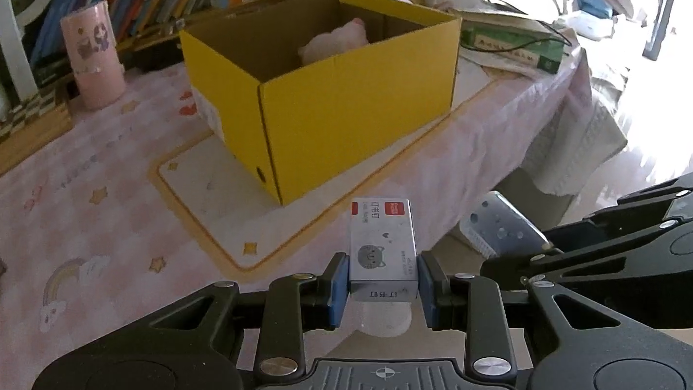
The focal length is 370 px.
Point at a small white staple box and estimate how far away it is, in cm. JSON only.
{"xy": [384, 274], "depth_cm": 14.1}
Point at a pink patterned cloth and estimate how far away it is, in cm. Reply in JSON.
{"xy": [92, 248], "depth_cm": 25.2}
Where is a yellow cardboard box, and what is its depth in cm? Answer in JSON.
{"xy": [294, 123], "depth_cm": 27.0}
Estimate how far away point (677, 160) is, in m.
1.696
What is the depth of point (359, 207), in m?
0.174
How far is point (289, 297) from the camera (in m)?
0.088
